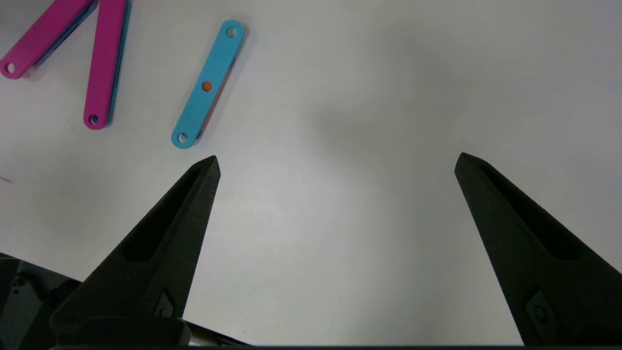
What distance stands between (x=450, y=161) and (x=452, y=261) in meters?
0.094

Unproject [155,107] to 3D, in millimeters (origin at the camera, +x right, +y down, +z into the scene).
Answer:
(-145, -66, 290)

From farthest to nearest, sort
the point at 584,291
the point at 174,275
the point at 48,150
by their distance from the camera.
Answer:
1. the point at 48,150
2. the point at 174,275
3. the point at 584,291

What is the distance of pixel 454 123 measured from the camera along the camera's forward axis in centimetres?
28.0

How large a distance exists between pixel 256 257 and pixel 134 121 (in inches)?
6.75

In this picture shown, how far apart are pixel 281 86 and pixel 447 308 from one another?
25.9 cm

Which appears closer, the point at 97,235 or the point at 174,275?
the point at 174,275

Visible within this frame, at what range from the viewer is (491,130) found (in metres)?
0.279

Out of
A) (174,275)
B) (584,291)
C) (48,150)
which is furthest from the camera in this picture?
(48,150)

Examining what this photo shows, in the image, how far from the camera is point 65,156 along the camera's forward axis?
0.299m

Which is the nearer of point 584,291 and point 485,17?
point 584,291

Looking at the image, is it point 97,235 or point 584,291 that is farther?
point 97,235

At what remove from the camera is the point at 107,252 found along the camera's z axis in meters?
0.311

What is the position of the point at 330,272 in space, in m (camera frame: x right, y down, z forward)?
(0.016, 0.089, 0.300)

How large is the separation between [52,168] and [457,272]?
0.398 meters

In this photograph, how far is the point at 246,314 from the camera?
310mm

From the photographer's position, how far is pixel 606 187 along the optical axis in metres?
0.280

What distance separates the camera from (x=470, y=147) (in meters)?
0.281

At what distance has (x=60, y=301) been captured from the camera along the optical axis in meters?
0.400

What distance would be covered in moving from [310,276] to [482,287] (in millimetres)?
162

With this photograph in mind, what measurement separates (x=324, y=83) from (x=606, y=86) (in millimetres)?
243

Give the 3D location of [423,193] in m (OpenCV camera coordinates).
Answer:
(0.100, 0.013, 0.288)

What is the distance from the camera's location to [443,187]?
286 millimetres
